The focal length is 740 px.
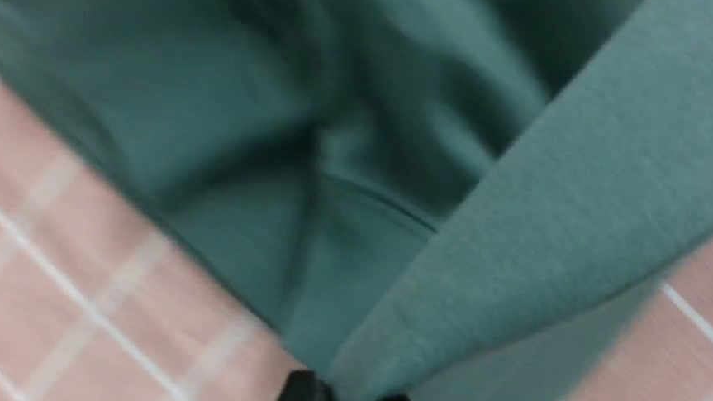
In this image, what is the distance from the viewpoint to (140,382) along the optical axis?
10.07 inches

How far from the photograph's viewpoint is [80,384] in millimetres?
260

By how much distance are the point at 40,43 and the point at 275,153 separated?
87 mm

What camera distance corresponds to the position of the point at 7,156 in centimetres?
25.3

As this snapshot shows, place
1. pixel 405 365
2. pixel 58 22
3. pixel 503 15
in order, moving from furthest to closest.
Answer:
pixel 58 22, pixel 503 15, pixel 405 365

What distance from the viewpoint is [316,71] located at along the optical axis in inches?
8.96

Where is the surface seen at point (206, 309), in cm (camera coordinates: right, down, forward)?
(-5.1, 3.7, 24.8)

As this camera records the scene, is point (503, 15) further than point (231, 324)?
No

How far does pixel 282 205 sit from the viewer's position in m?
0.238

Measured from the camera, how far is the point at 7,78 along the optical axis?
0.815 ft

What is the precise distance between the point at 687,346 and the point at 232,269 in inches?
5.59

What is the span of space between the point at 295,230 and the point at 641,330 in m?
0.110

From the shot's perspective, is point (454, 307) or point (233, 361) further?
point (233, 361)

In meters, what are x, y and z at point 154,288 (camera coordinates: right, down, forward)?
(-0.069, 0.030, 0.251)

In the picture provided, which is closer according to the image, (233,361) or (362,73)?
(362,73)

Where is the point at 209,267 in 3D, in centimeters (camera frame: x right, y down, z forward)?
(-4.9, 2.2, 24.6)

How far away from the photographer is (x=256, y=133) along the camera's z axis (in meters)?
0.232

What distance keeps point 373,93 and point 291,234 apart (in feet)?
0.170

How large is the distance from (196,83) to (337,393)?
0.505 feet

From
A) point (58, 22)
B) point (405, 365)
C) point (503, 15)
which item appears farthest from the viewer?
point (58, 22)

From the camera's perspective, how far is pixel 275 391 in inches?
9.77

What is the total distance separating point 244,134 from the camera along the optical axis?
0.232m

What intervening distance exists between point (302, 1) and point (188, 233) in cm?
8.3
